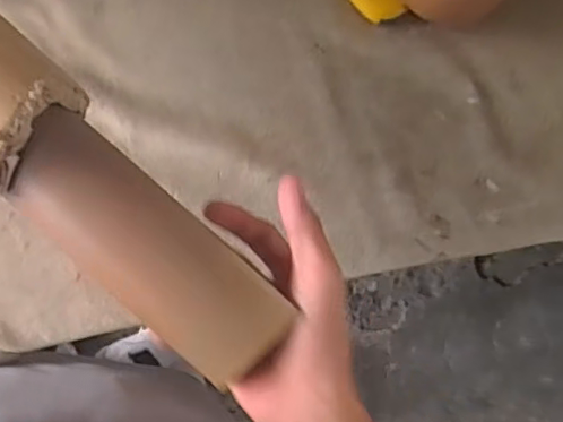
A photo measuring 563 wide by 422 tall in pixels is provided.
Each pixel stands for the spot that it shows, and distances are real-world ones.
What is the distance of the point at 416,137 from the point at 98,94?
0.900ft

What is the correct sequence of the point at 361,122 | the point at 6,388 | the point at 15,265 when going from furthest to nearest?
the point at 361,122 > the point at 15,265 > the point at 6,388

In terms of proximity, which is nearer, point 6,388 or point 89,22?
point 6,388

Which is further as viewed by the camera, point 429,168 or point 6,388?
point 429,168

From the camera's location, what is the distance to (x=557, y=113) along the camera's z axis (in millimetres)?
617

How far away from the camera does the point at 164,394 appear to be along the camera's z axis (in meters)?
0.500

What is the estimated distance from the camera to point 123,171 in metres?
0.354

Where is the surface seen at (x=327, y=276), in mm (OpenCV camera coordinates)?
(22, 34, 337)

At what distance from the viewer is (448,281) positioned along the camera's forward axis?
4.568 ft

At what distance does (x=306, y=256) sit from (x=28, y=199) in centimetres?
14.8

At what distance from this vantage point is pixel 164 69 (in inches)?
22.42

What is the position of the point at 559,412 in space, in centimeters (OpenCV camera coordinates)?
(57.7, 42.9, 142.9)

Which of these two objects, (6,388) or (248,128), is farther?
(248,128)

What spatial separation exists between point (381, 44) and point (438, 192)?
135mm

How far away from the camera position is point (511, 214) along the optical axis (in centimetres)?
61.2

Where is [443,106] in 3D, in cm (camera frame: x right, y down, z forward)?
(13.5, -8.6, 60.4)

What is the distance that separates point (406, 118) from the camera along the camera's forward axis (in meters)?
0.598

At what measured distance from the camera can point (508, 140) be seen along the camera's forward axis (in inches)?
23.95

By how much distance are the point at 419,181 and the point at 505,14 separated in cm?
15.3

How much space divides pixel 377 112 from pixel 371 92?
0.018 metres

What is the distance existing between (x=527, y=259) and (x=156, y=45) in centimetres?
109.4

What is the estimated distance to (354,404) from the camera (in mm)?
328

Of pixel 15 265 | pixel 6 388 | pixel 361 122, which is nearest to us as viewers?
pixel 6 388
